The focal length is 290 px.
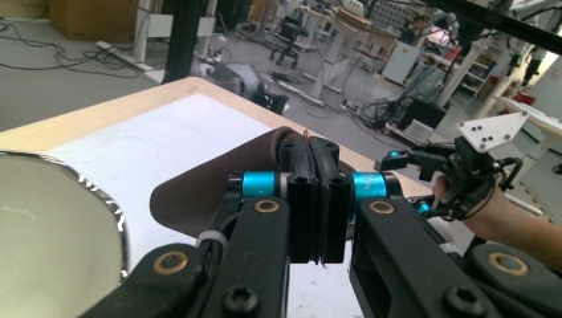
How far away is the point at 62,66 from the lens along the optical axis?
166.7cm

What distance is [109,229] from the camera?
0.542 ft

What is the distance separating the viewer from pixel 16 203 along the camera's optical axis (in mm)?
163

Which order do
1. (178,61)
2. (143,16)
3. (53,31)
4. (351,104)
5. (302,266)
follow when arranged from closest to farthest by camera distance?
(302,266)
(178,61)
(143,16)
(53,31)
(351,104)

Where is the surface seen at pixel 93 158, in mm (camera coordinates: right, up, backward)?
(-206, 1, -313)

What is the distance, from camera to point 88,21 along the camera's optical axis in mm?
2018

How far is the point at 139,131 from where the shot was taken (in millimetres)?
383

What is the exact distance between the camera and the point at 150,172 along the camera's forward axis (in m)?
0.328

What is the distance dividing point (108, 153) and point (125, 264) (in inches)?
8.47

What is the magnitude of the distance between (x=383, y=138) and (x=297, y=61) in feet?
5.073

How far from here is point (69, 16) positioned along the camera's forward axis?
1929mm

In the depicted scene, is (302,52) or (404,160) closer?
(404,160)

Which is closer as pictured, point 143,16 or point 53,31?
point 143,16

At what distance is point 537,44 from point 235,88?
1.467 m

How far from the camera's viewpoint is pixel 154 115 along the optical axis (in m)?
0.426

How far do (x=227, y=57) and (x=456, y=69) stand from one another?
2.117m

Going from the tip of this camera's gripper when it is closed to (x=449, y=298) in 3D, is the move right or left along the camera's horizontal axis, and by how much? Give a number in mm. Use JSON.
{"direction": "right", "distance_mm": 17}

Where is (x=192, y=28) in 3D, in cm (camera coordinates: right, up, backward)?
(-37.1, 54.8, -120.1)

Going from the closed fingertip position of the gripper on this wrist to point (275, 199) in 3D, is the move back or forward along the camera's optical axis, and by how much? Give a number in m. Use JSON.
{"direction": "back", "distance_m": 0.037}

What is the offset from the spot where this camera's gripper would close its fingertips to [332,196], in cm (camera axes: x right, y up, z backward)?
(0.5, -0.3, 3.0)

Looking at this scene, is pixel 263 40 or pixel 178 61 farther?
pixel 263 40

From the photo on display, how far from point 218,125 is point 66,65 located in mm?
1760

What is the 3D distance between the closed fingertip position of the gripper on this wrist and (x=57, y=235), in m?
0.160

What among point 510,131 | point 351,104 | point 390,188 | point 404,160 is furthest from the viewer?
point 351,104

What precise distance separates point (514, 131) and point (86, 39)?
256.4cm

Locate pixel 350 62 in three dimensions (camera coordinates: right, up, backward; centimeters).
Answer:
(81.6, 113.3, -338.2)

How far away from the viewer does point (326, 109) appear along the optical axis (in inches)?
105.54
